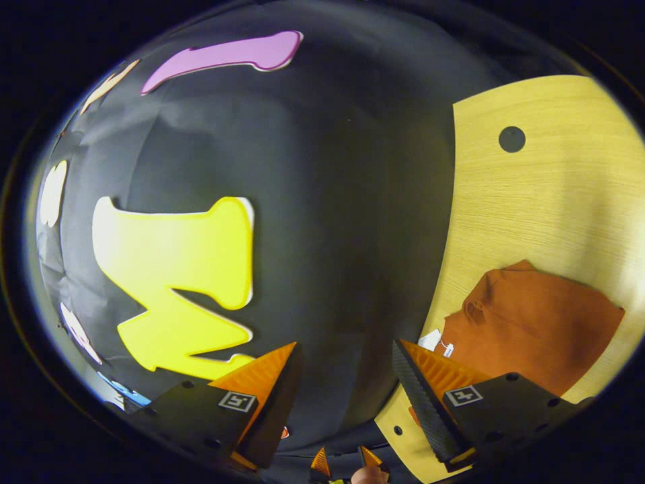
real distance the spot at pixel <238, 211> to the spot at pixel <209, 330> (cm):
19.9
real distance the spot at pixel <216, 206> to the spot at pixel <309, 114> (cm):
19.7
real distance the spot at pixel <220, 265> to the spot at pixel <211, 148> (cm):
18.1
